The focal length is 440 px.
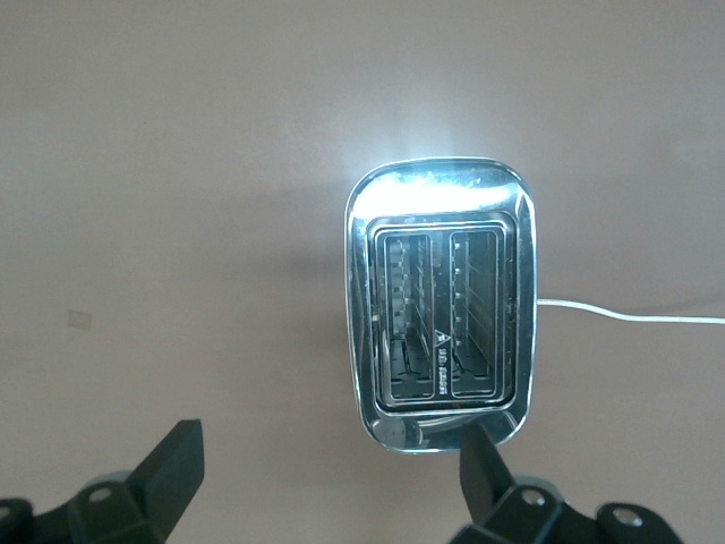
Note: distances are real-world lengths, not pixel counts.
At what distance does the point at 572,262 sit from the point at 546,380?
153 millimetres

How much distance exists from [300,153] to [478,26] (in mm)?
244

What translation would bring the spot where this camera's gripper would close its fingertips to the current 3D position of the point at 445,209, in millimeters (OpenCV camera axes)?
(73, -110, 178)

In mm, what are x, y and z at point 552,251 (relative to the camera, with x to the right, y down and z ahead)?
(225, -28, 526)

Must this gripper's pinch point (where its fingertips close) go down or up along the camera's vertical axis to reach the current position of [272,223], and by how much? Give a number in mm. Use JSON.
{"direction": "up", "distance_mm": 120}

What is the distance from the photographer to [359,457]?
578 mm

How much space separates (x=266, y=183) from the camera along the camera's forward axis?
0.518 metres

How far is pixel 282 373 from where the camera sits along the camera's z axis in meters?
0.559

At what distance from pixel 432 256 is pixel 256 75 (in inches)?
12.34

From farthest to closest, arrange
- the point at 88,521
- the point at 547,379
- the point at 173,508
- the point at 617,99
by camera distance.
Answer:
1. the point at 547,379
2. the point at 617,99
3. the point at 173,508
4. the point at 88,521

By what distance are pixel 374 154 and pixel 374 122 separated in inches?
1.40

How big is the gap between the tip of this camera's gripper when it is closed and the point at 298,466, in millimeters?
469

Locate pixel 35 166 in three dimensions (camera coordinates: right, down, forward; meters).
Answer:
(-0.396, -0.130, 0.521)

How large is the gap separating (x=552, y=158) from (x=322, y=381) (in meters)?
0.388

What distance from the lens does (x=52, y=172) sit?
522 millimetres

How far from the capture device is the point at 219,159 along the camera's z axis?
515 millimetres

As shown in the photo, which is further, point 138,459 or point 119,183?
point 138,459

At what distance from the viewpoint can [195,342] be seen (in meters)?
0.555

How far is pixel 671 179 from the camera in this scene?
50.9 centimetres

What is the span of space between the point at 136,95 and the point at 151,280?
0.218m

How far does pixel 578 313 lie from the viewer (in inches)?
21.21

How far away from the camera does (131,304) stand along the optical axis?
21.57 inches

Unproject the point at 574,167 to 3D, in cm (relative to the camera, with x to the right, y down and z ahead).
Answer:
(24.5, -12.5, 50.9)

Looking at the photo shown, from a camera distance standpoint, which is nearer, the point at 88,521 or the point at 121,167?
the point at 88,521

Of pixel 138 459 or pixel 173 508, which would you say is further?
pixel 138 459

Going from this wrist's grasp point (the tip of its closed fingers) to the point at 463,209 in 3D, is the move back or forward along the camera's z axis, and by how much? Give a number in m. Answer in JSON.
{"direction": "forward", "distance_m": 0.178}

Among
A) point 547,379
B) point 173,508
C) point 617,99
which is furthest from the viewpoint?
point 547,379
